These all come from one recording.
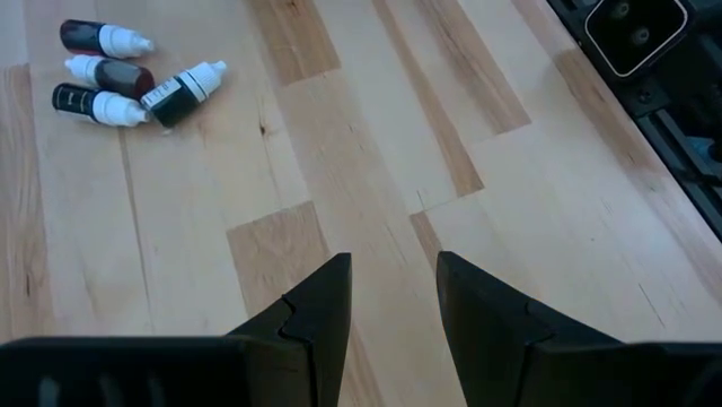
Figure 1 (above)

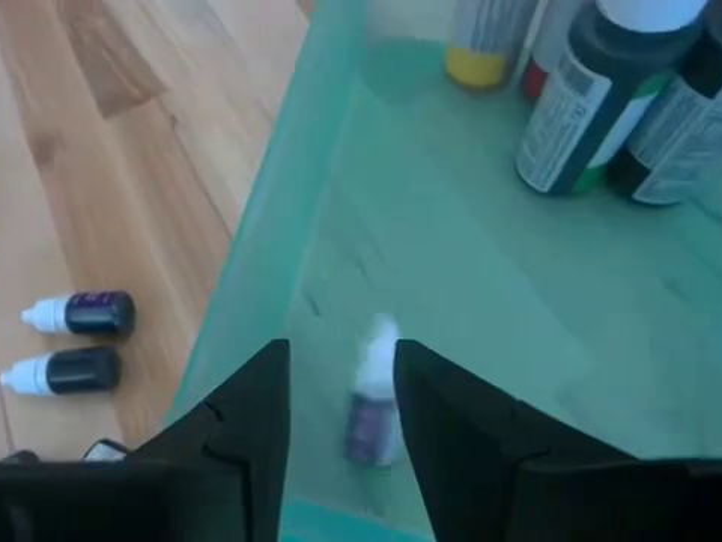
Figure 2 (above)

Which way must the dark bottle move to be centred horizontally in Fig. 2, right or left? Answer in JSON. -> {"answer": "right"}
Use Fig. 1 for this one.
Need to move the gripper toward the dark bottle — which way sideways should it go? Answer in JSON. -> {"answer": "left"}
